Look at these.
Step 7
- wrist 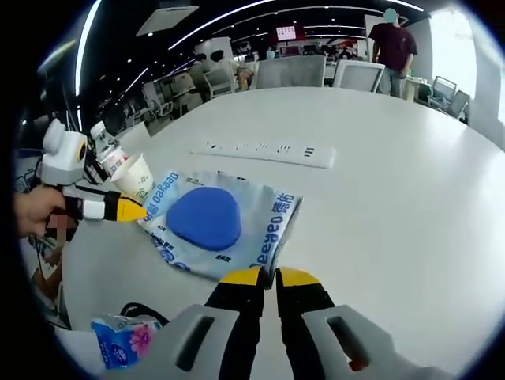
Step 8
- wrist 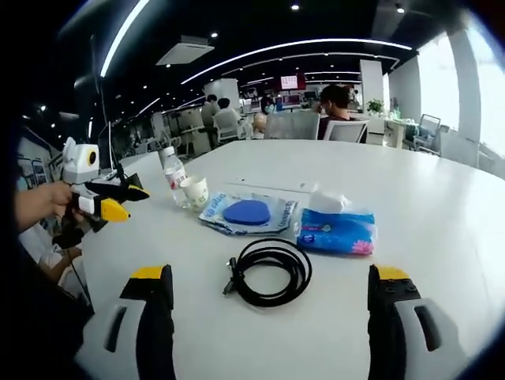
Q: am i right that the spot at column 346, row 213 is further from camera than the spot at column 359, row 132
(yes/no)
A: No.
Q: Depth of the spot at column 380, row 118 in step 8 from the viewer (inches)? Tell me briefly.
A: 98.8 inches, roughly.
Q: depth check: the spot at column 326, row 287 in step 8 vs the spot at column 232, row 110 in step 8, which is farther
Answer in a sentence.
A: That would be the spot at column 232, row 110 in step 8.
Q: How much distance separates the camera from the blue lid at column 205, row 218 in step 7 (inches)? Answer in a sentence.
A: It's about 7.2 inches away.
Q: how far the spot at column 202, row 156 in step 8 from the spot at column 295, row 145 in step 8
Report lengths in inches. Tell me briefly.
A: roughly 22.3 inches
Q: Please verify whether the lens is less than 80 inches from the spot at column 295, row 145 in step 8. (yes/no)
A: Yes.
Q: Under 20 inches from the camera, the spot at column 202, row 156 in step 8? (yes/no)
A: No.
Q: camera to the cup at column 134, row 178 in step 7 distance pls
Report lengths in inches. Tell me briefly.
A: 7.6 inches or so.
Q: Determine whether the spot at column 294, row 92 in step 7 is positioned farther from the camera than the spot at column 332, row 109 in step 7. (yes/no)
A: Yes.
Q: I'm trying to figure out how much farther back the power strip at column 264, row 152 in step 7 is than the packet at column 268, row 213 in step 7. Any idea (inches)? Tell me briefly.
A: 4.1 inches behind.
